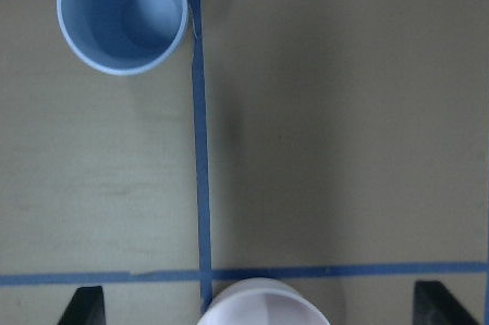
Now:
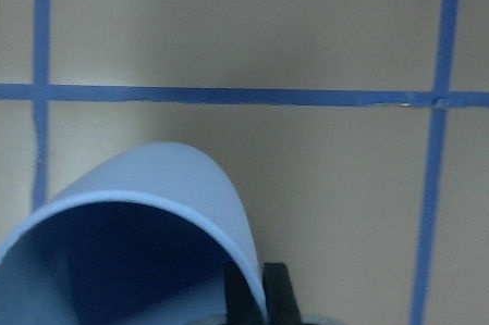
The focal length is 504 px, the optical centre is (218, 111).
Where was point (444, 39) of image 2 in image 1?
out of view
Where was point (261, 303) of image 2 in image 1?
on the gripper
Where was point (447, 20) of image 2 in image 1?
out of view
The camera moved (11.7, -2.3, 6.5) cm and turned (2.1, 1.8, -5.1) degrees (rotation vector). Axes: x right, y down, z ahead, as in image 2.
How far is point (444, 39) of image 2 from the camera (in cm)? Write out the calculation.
Same point in image 1: out of view, so can't triangulate
Depth ~ 30.2 cm
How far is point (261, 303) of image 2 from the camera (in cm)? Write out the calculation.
Same point in image 1: it moves with the camera, so can't triangulate
Depth ~ 13.1 cm
